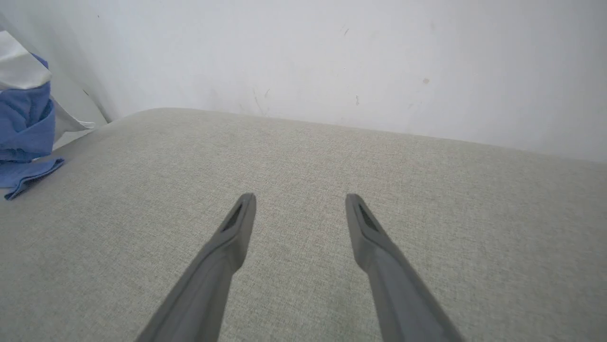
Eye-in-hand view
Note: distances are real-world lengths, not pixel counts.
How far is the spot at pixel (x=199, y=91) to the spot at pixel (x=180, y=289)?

roughly 72.6 centimetres

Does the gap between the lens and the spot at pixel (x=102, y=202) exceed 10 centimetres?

yes

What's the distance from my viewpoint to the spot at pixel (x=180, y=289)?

roughly 6.4 centimetres

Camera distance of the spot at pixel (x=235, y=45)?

roughly 54.5 centimetres

